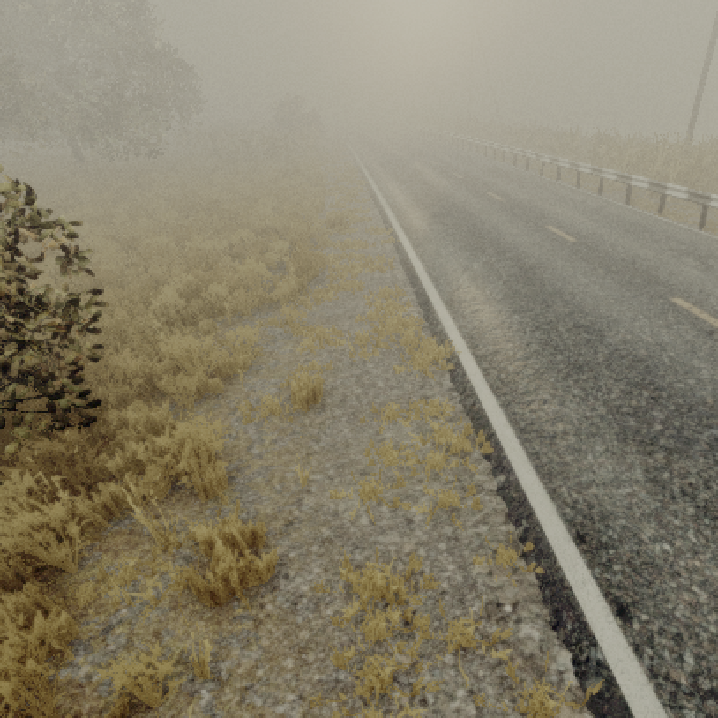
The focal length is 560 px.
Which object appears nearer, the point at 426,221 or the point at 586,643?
the point at 586,643

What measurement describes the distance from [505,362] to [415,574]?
349 cm

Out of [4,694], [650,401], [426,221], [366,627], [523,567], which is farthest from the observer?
[426,221]

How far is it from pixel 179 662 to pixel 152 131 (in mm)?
28713

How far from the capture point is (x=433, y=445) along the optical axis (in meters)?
5.63

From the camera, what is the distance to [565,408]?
571 centimetres

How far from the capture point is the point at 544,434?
5326 millimetres

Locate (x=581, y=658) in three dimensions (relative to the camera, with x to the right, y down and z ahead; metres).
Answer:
(1.36, 1.82, 3.23)

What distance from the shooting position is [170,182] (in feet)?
81.1

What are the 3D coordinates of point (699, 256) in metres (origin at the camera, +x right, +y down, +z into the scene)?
(6.87, -2.06, 10.69)

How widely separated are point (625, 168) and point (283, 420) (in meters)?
19.5

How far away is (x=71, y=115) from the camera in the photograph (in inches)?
1068

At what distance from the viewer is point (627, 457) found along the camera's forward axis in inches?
189

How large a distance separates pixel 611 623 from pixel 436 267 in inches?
334

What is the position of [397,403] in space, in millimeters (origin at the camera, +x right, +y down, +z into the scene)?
(480, 515, 6504)

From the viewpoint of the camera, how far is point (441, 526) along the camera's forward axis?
14.9ft

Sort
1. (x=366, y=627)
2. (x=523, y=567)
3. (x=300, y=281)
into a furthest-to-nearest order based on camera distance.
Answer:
(x=300, y=281), (x=523, y=567), (x=366, y=627)

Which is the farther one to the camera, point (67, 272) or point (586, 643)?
point (67, 272)

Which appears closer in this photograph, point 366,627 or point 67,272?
point 366,627

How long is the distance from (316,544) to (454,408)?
91.0 inches

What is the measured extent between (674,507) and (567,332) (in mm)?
3696
